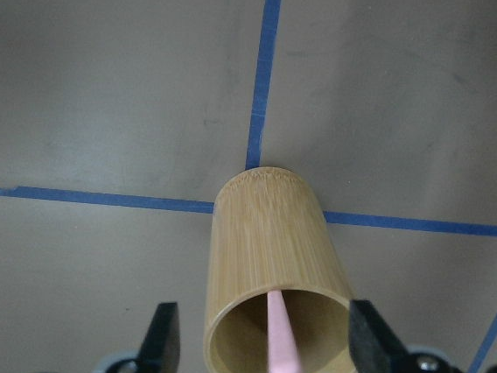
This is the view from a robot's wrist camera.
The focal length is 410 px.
Along the tool axis, the wooden holder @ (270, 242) sits beyond the tool tip by 2.1 in.
Relative to where the gripper currently aims, the wooden holder lies 0.3 in to the right and 0.6 in up.
